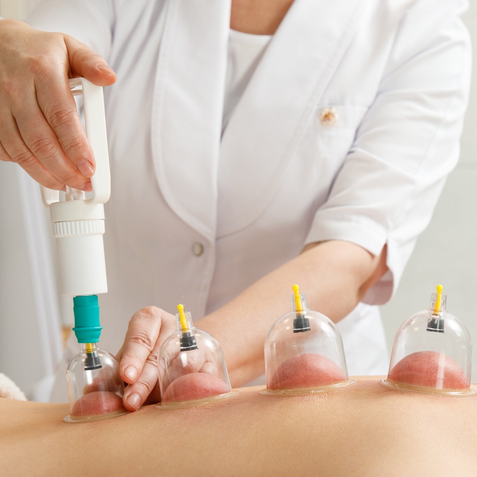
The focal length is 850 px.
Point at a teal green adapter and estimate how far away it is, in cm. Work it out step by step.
Pixel: (86, 318)
Edges: (85, 294), (88, 342)
Apparent span = √((88 − 85)² + (342 − 294)²) = 48 px
Physical span ≈ 3.2 cm
Distance = focal length × physical span ÷ apparent span = 850 × 3.2 ÷ 48 = 56.7 cm
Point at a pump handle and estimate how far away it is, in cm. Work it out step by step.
Pixel: (95, 142)
Edges: (86, 203), (95, 84)
Apparent span = √((95 − 86)² + (203 − 84)²) = 119 px
Physical span ≈ 8.0 cm
Distance = focal length × physical span ÷ apparent span = 850 × 8.0 ÷ 119 = 57.1 cm
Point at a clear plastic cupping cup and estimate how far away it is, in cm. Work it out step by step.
Pixel: (304, 352)
Edges: (297, 286), (306, 393)
Apparent span = √((306 − 297)² + (393 − 286)²) = 107 px
Physical span ≈ 7.2 cm
Distance = focal length × physical span ÷ apparent span = 850 × 7.2 ÷ 107 = 57.2 cm
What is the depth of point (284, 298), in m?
0.761
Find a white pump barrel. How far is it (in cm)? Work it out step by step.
Pixel: (84, 211)
Edges: (74, 295), (91, 83)
Apparent span = √((91 − 74)² + (295 − 83)²) = 213 px
Physical span ≈ 14.1 cm
Distance = focal length × physical span ÷ apparent span = 850 × 14.1 ÷ 213 = 56.3 cm
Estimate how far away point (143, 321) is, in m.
0.651
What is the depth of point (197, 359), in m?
0.582
